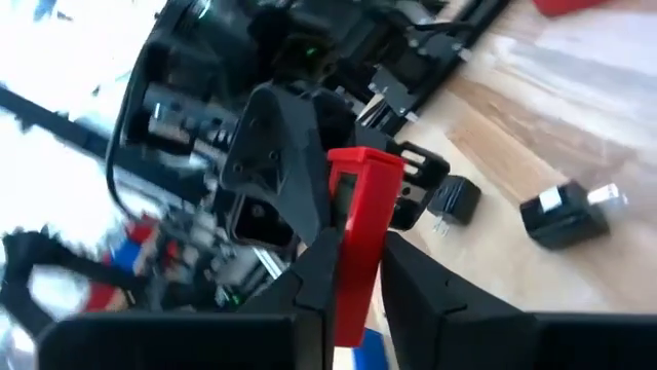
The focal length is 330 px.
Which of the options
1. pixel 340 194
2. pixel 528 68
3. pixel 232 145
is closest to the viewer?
pixel 340 194

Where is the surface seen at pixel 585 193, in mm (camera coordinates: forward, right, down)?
(218, 169, 4)

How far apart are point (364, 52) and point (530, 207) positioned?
305 mm

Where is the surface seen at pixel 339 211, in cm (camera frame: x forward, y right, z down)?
(12.0, 0.4, 0.9)

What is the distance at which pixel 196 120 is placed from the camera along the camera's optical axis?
17.0 cm

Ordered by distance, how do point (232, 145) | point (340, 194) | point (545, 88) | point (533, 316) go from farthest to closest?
point (545, 88)
point (232, 145)
point (340, 194)
point (533, 316)

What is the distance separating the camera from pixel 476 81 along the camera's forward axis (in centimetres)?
41.2

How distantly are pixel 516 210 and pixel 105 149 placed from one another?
53.1cm

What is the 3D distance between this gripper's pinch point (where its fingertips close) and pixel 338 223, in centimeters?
1.4

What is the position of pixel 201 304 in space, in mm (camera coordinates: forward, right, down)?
(658, -252, 233)

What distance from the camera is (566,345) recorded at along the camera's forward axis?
3.6 centimetres

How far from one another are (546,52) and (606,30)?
0.051 m

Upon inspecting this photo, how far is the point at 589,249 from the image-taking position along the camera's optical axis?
0.220m

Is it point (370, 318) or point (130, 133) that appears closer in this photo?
point (130, 133)

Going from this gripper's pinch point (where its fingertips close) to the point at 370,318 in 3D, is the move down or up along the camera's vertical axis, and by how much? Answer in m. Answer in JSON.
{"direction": "down", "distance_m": 0.125}

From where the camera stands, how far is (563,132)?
0.917ft

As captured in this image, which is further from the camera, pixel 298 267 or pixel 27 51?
pixel 27 51

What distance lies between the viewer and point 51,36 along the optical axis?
312.0 centimetres

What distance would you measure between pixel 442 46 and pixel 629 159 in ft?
1.001

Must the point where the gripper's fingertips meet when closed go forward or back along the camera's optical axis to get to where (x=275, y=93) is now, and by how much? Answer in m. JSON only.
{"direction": "forward", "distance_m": 0.044}

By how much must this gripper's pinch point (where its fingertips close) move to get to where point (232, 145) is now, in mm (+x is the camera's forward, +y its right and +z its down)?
(51, -57, -38)

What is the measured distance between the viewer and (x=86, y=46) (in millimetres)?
3228

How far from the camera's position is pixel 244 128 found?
0.158m

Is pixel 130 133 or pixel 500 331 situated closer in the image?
pixel 500 331

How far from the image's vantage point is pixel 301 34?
0.260 meters

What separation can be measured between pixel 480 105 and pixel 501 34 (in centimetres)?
11.2

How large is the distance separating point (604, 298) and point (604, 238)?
0.128ft
